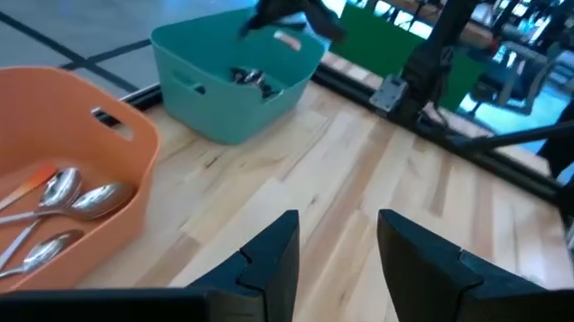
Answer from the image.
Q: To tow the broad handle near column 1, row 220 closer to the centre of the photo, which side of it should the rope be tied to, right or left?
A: right
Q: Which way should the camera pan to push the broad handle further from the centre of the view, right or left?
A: right
